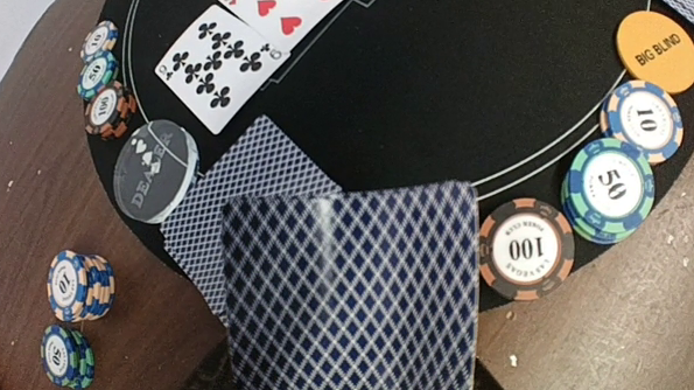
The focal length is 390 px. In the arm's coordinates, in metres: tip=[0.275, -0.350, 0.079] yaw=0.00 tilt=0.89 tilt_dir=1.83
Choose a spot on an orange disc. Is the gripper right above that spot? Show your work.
Orange disc: pixel (658, 51)
Spot straight below the gripper: (342, 346)
Error right in the picture: about 0.147 m
Error up in the picture: about 0.113 m
Picture right, in the arm's axes = (cos(yaw), sin(yaw)) = (cos(0.00), sin(0.00)) = (1.000, 0.000)
Picture up, in the arm's axes = (-sin(yaw), cos(yaw)) = (0.000, 1.000)
Move = error right * picture right + error up * picture up = 0.147 * (1.000, 0.000) + 0.113 * (0.000, 1.000) = (0.147, 0.113) m
Target = tip + move = (0.275, -0.350) + (0.147, 0.113) = (0.422, -0.237) m
Distance to move = sqrt(0.147^2 + 0.113^2) = 0.185 m
Lined up (within 0.02 m)? 0.185 >= 0.02, so no
